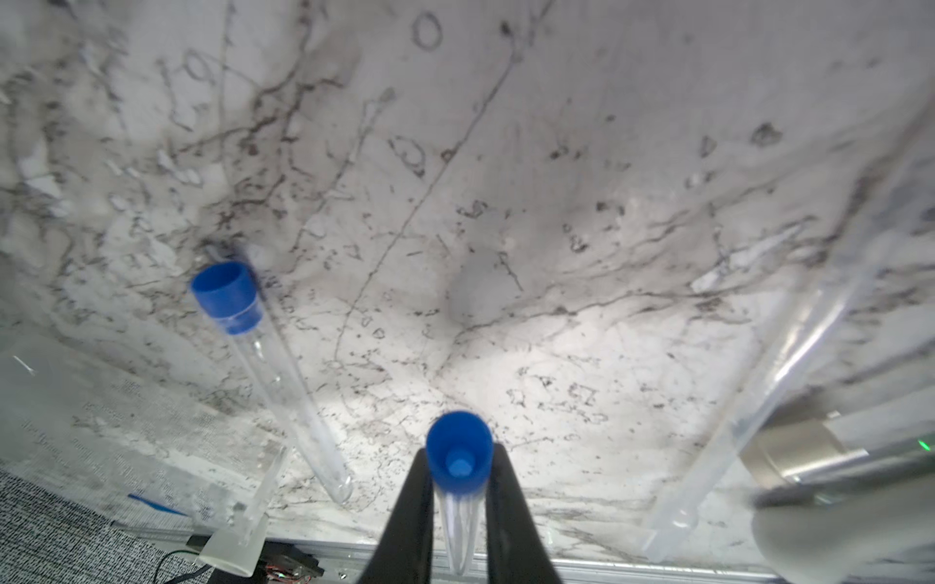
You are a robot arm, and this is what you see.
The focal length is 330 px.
1. Reading the image line by line, starting at the top like a page of text, which of the tube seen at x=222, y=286 or the blue cap seen at x=459, y=443 comes later? Format: JSON
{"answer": "the blue cap"}
2. Of the tube or the blue cap seen at x=459, y=443, which would a left-moving sweep hit last? Format: JSON
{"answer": "the tube"}
3. If you read the photo like a line of Hebrew text, does the tube come after or before the middle? Format: JSON
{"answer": "after"}
4. Working up from the photo's lower edge, would the tube be met later than the blue cap seen at x=459, y=443? Format: JSON
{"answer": "yes"}
